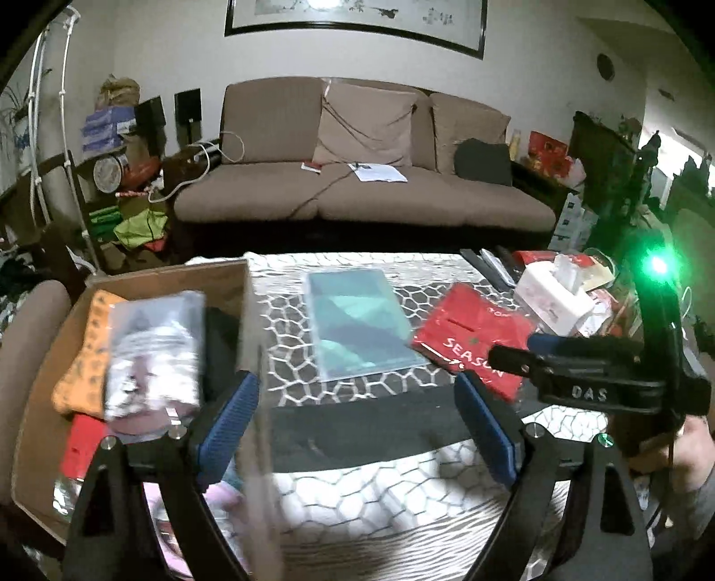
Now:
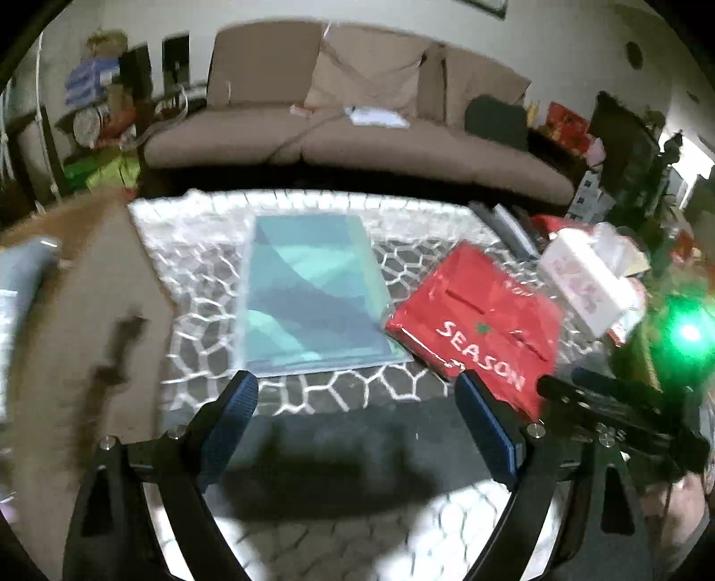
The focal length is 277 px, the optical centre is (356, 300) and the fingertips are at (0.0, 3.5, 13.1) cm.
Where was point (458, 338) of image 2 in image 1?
[457, 348]
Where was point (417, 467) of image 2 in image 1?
[439, 426]
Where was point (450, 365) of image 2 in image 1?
[452, 362]
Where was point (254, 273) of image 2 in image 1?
[318, 315]
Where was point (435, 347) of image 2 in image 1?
[443, 354]
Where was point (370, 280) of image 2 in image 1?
[396, 315]
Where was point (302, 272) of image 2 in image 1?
[352, 313]
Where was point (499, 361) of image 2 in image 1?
[486, 360]
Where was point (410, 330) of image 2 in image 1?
[427, 344]
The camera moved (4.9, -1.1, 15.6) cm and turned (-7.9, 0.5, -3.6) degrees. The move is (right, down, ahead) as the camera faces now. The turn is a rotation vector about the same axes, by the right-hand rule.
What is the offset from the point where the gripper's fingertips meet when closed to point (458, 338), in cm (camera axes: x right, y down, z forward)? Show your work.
Match in image 1: (457, 348)
Lens distortion: too large to triangulate
Estimated depth ≈ 26.8 cm
Right of the camera ≈ 10.5 cm
Down from the camera ≈ 3.9 cm
Offset = (right, down, depth) − fingertips = (10.5, 3.9, 26.8) − (0.0, 3.5, 13.1) = (10.5, 0.4, 13.7) cm
Between the fingers? no
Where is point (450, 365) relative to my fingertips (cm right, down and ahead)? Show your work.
Match in image 1: (452, 362)
Lens distortion: too large to triangulate
Estimated depth ≈ 24.4 cm
Right of the camera ≈ 8.8 cm
Down from the camera ≈ 6.1 cm
Offset = (right, down, depth) − fingertips = (8.8, 6.1, 24.4) − (0.0, 3.5, 13.1) = (8.8, 2.6, 11.3) cm
Between the fingers? no
